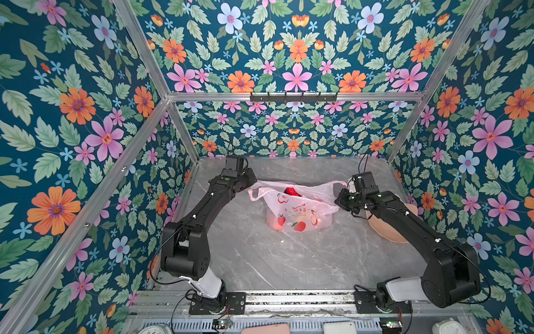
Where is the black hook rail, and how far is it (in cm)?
(285, 98), 93.9 cm
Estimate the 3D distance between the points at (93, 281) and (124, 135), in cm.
47.9
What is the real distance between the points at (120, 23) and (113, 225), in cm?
69.5
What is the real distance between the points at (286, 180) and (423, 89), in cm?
77.9
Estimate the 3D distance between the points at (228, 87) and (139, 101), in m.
0.36
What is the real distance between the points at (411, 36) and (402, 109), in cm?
33.2
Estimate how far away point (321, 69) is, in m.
0.87
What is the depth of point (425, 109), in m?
0.98
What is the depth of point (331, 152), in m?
1.24
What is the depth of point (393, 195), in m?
0.61
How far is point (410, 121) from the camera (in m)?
1.04
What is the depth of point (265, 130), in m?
1.12
